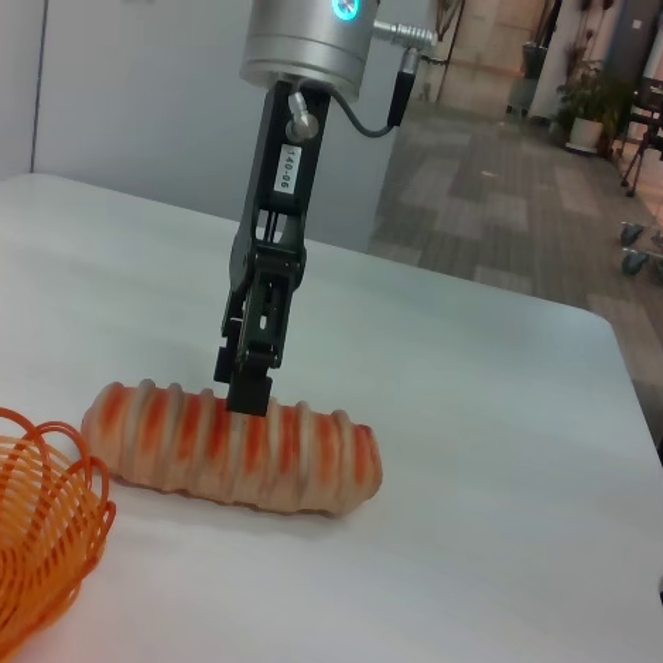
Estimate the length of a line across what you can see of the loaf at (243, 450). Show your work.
Physical span ≈ 15.1 cm
Opposite edges: (83, 427), (381, 471)
Span in the image = √((381 - 83)² + (471 - 427)²) = 301 px
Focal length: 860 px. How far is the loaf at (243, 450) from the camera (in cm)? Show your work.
Distance = focal length × physical span / span in the image = 860 × 15.1 / 301 = 43.1 cm
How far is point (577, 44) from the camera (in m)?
5.118
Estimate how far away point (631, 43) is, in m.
4.939
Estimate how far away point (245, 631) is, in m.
0.364
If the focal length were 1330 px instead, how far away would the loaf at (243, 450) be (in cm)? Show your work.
Distance = focal length × physical span / span in the image = 1330 × 15.1 / 301 = 66.7 cm
